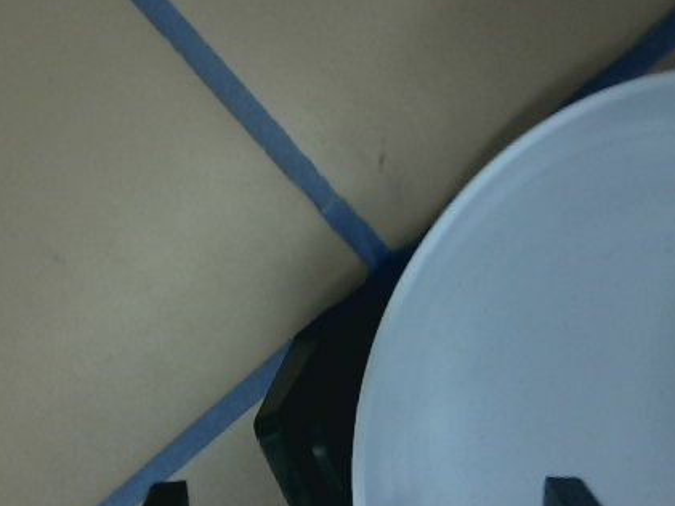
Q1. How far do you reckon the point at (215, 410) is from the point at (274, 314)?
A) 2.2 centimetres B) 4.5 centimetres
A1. B

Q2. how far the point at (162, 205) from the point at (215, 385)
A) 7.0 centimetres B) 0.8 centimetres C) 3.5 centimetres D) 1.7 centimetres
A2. A

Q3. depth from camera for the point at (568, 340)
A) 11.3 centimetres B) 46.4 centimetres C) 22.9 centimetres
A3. C

